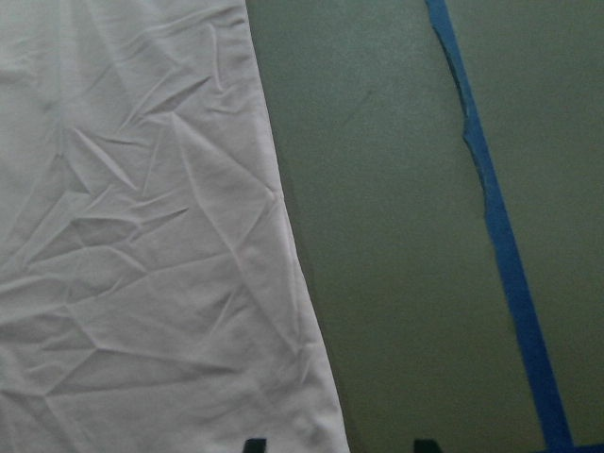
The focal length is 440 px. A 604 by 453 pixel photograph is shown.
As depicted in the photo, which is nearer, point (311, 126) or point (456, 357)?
point (456, 357)

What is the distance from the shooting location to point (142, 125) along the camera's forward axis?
23.5 centimetres

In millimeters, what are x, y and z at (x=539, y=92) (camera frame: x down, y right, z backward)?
(-64, 113, -208)

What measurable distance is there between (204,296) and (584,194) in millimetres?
177

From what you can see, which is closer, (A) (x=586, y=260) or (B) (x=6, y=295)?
(A) (x=586, y=260)

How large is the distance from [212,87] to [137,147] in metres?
0.052

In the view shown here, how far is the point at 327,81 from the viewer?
0.745ft

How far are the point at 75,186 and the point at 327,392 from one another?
0.166m

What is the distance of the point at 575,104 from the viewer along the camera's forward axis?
204 millimetres

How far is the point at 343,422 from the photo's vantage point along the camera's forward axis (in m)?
0.181

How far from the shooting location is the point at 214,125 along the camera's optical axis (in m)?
0.229

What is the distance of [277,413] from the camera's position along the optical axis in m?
0.185

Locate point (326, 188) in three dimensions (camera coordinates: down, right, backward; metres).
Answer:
(-0.018, 0.011, -0.211)

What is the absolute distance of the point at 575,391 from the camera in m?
0.172

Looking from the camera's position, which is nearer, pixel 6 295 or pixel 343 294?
pixel 343 294

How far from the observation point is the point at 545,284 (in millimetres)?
185

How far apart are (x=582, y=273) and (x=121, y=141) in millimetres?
231

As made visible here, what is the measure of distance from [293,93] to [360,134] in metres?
0.043

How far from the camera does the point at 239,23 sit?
0.245 metres

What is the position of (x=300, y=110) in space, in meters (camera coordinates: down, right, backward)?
(-0.059, -0.001, -0.225)

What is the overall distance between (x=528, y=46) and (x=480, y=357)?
15.2 centimetres
